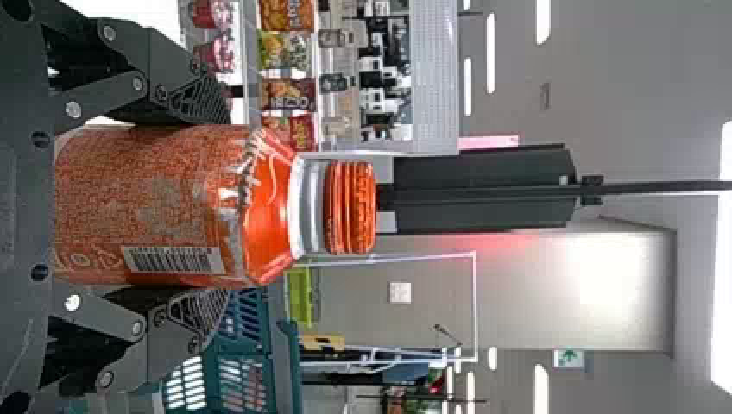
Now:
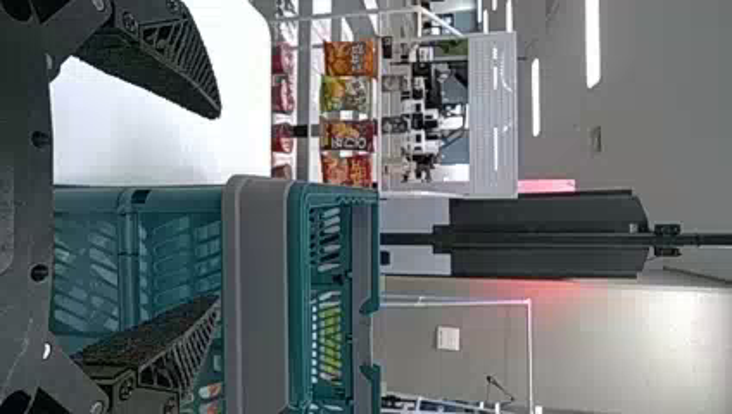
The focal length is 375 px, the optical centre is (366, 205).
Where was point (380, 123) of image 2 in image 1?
[318, 81]
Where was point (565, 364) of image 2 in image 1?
[507, 309]
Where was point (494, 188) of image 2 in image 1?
[436, 146]
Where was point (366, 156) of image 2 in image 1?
[309, 115]
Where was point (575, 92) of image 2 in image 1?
[525, 48]
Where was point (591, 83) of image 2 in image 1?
[540, 40]
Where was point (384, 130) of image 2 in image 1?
[323, 88]
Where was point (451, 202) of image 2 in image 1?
[396, 161]
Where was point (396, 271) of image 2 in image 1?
hidden
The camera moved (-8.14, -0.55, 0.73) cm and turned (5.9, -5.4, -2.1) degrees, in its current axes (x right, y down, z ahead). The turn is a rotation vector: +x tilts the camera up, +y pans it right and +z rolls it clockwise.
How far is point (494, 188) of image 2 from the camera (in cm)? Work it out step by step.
In image 1: (436, 146)
Lens distortion: small
With the camera's turn undone = (436, 146) rotated by (-5.9, 5.4, 2.1) degrees = (474, 187)
Shift in x = 474 - 494 = -20 px
Pixels from centre = 474 - 366 = 108 px
Depth = (focal length * move right - pixels from centre * move ahead) / shift = (375 * (-8.14) - 108 * 0.73) / (-20) = (-3052.5 - 78.84) / (-20) = -3131.34 / (-20) = 156.6 cm
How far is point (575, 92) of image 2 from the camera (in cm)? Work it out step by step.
In image 1: (525, 48)
Lens distortion: small
With the camera's turn undone = (525, 48) rotated by (-5.9, 5.4, 2.1) degrees = (567, 92)
Shift in x = 567 - 575 = -8 px, too small to triangulate
Depth ≈ 435.0 cm
